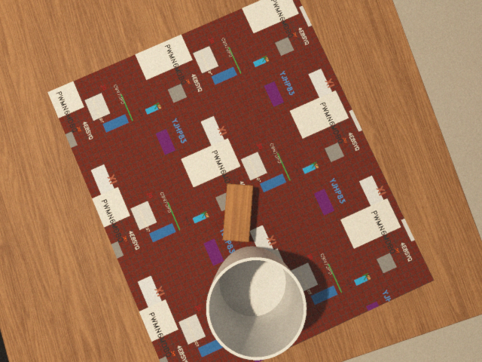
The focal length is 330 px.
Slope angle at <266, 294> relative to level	0 degrees
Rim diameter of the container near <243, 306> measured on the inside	0.096 m
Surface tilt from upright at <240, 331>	2 degrees
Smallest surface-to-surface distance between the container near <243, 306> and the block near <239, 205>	0.007 m
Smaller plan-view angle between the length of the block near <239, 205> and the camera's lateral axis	86 degrees
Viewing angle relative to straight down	4 degrees
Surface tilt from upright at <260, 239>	90 degrees
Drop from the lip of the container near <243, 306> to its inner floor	0.110 m
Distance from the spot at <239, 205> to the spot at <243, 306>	0.136 m
